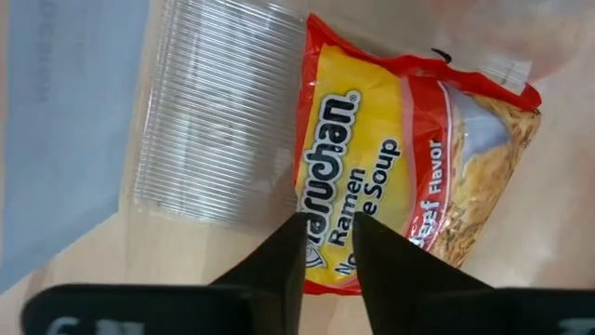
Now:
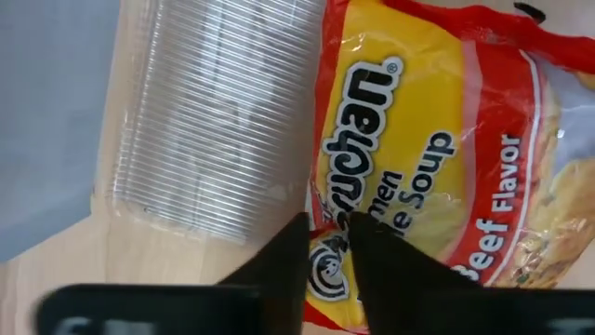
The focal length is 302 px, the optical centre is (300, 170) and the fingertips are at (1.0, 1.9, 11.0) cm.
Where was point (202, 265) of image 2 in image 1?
[205, 247]
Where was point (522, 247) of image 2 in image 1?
[449, 216]
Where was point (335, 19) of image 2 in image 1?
[310, 65]
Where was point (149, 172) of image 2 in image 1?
[162, 175]
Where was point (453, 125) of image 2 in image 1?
[397, 134]
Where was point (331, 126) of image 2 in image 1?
[310, 140]
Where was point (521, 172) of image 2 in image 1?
[444, 165]
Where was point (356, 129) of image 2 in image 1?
[330, 141]
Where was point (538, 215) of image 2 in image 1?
[457, 193]
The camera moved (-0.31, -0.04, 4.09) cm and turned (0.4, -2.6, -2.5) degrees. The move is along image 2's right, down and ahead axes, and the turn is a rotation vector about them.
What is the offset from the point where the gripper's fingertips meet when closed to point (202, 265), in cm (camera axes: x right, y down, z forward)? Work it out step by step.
Same point in image 1: (205, 247)
Lens distortion: small
Without the rotation = (205, 247) rotated by (-0.4, 2.6, 2.5) degrees = (216, 244)
Disparity in y = 244 − 265 = -21 px
Pixels from centre = 244 − 170 = 74 px
Depth = (focal length × move down − pixels from centre × move ahead) / disparity = (302 × (-0.04) − 74 × 4.09) / (-21) = (-12.08 − 302.66) / (-21) = -314.74 / (-21) = 15.0 cm
Right of the camera = (x − centre x) × depth / focal length = (202 − 300) × 15.0 / 302 = -4.9 cm
Down from the camera = (y − centre y) × depth / focal length = (265 − 170) × 15.0 / 302 = 4.7 cm
From the fingertips = (right, down, depth) − fingertips = (-4.9, 4.7, 15.0) − (1.0, 1.9, 11.0) = (-5.9, 2.8, 4.0) cm
Would closing now pinch that exact spot? no
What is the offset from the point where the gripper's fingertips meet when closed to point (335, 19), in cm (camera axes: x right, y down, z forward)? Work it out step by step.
Same point in image 1: (310, 65)
Lens distortion: small
Without the rotation = (310, 65) rotated by (-0.4, 2.6, 2.5) degrees = (328, 68)
Disparity in y = 68 − 19 = 49 px
Pixels from centre = 68 − 170 = -102 px
Depth = (focal length × move down − pixels from centre × move ahead) / disparity = (302 × (-0.04) − (-102) × 4.09) / 49 = (-12.08 − (-417.18)) / 49 = 405.1 / 49 = 8.3 cm
Right of the camera = (x − centre x) × depth / focal length = (335 − 300) × 8.3 / 302 = 1.0 cm
Down from the camera = (y − centre y) × depth / focal length = (19 − 170) × 8.3 / 302 = -4.2 cm
From the fingertips = (right, down, depth) − fingertips = (1.0, -4.2, 8.3) − (1.0, 1.9, 11.0) = (0.0, -6.1, -2.7) cm
Would closing now pinch that exact spot? no
